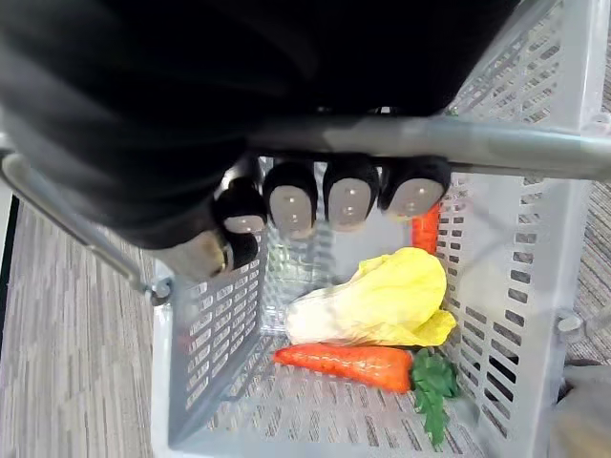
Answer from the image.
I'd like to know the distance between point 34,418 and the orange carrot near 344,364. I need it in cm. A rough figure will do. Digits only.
103
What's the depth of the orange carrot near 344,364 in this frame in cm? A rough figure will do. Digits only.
30
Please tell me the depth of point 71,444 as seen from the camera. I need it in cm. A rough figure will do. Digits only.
72
